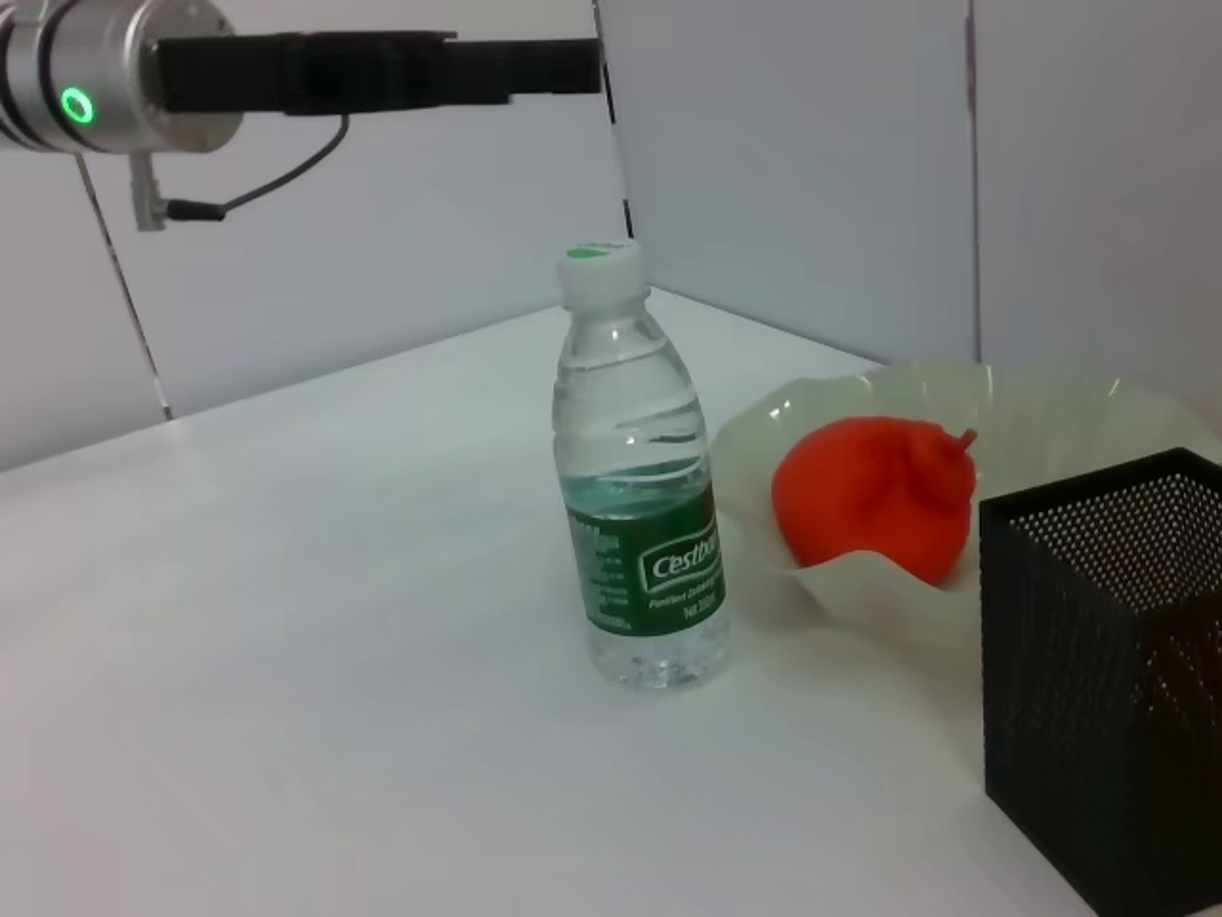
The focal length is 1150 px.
Suppose a fan blew on the pen holder at (1066, 650) from the side that faces the centre of the picture. Which way would it get pushed, left or right? Return JSON. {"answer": "right"}
Compared with the spot now at the image centre, does the fruit plate at (1051, 425) slip out of the picture earlier or later when the camera turns left? Return JSON. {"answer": "earlier"}
